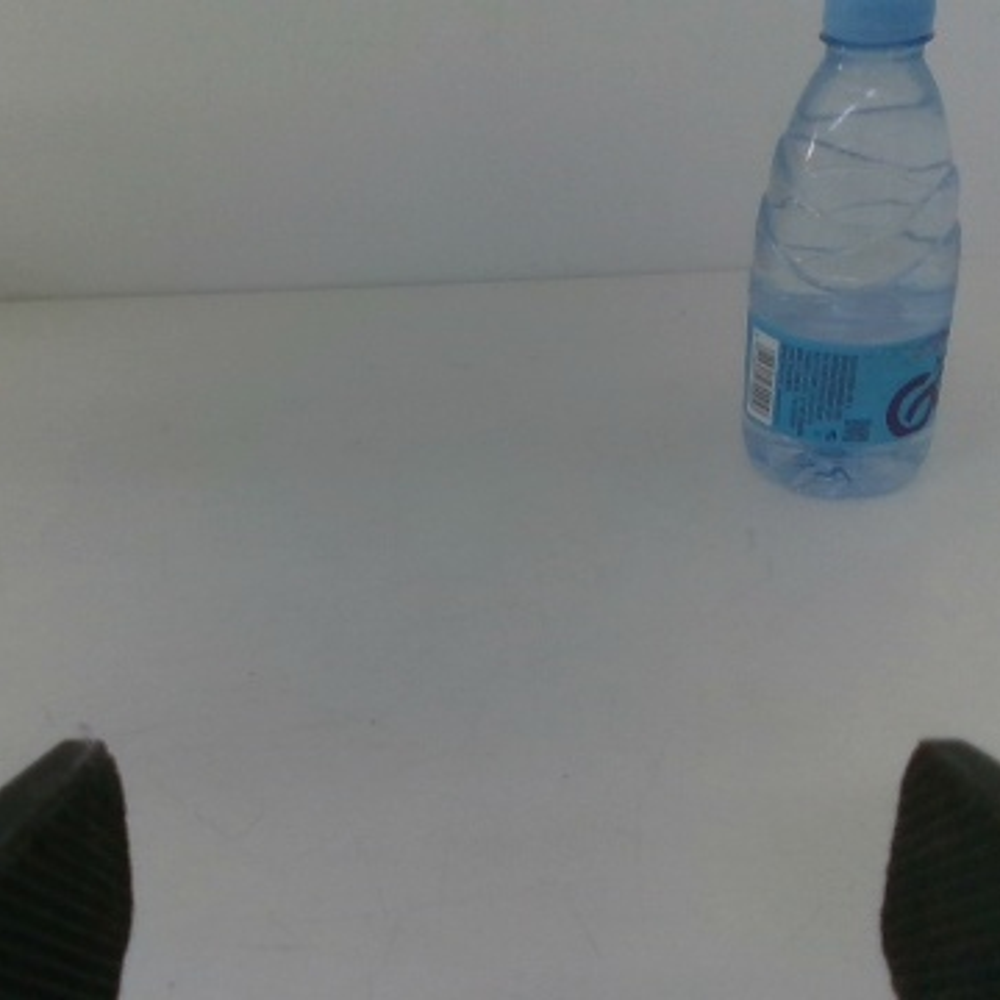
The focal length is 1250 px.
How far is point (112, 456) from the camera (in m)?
0.502
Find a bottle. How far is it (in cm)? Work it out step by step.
Location: (859, 218)
Endpoints: (756, 238), (956, 255)
Apparent size = √((956 − 756)² + (255 − 238)²) = 201 px
Real size ≈ 6.2 cm
Distance = focal length × real size / apparent size = 1250 × 6.2 / 201 = 38.6 cm
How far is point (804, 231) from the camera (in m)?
0.400
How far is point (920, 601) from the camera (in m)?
0.387
